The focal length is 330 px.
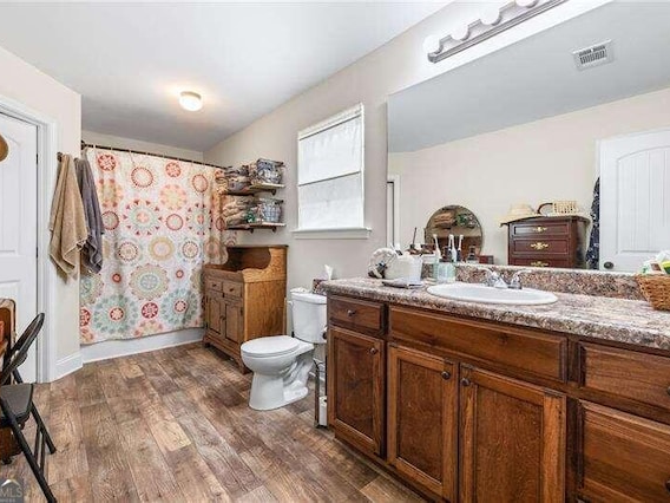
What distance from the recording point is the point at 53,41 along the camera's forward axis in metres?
2.11

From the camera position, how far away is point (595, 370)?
3.03 ft

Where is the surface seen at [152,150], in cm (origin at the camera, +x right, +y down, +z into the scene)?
(-239, -132, 422)

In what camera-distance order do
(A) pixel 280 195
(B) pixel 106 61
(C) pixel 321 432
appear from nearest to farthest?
1. (C) pixel 321 432
2. (B) pixel 106 61
3. (A) pixel 280 195

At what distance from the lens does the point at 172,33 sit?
2028mm

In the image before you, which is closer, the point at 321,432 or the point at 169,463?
the point at 169,463

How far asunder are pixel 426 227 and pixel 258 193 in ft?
6.45

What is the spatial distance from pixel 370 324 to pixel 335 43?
5.93ft

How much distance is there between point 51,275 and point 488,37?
3338mm

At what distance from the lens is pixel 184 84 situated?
8.72 ft

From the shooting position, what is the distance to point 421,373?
1.35m

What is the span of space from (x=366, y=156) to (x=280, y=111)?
1295mm

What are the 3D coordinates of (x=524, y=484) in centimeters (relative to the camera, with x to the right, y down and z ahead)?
(60, 74, 105)

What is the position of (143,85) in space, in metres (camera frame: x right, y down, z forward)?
(-1.59, -1.37, 2.66)

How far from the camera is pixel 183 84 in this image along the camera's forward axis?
2658 mm

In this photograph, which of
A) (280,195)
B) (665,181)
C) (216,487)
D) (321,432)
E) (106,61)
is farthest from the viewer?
(280,195)

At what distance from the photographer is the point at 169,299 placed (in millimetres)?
3347

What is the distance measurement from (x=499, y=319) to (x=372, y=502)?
98 centimetres

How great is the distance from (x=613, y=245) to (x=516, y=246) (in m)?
0.36

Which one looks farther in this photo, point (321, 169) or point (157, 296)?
point (157, 296)

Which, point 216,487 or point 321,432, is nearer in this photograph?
point 216,487

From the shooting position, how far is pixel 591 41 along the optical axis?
1.35 meters

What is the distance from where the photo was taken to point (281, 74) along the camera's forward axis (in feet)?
8.29
